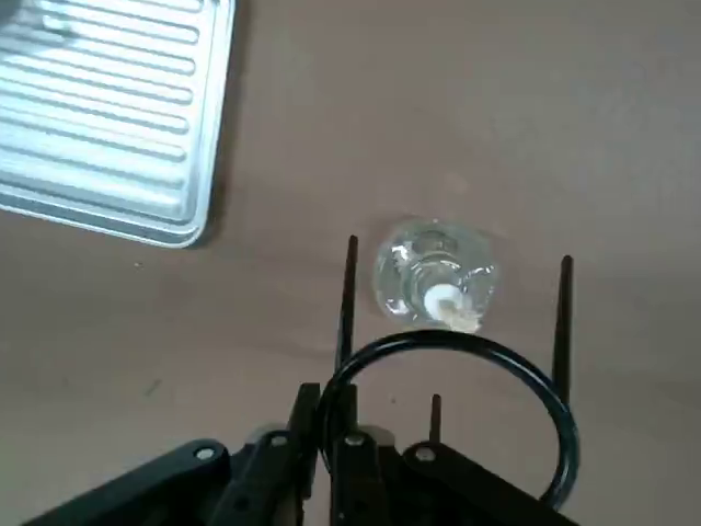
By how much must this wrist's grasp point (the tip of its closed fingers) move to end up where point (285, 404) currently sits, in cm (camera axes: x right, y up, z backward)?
(-4.7, -6.2, -19.5)

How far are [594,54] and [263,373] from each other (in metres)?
0.327

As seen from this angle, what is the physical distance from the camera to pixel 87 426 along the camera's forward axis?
14.90 inches

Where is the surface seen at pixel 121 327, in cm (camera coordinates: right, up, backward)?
(-19.2, -4.8, -35.1)

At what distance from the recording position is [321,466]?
1.176 ft

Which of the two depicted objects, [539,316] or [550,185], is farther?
[539,316]

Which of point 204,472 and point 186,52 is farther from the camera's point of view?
point 186,52

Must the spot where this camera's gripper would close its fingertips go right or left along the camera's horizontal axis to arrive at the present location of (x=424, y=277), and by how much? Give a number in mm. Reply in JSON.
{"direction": "right", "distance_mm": 50}

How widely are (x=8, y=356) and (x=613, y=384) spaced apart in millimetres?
502

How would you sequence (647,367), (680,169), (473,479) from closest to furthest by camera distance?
1. (473,479)
2. (680,169)
3. (647,367)

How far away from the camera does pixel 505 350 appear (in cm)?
12.9

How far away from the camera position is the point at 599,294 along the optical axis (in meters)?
0.303

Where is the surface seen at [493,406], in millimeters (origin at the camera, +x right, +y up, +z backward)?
(111, -107, -332)

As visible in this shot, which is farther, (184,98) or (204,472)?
(184,98)

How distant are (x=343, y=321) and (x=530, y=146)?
0.198m

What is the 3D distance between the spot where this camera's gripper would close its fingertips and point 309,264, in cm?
17.5

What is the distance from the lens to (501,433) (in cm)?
33.7

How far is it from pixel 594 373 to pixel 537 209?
0.436ft

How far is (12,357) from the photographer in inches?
14.53

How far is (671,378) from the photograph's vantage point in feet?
1.022

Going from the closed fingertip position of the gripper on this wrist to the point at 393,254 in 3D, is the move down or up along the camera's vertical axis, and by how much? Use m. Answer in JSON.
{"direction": "up", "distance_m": 0.060}

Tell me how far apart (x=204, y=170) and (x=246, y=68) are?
0.252ft

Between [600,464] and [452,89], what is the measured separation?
30.8 cm

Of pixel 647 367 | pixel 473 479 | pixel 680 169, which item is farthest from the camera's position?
pixel 647 367

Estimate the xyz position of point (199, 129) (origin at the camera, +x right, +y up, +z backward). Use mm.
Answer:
(-109, 100, -303)

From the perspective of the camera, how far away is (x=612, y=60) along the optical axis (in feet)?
0.880

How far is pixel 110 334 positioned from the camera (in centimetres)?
35.4
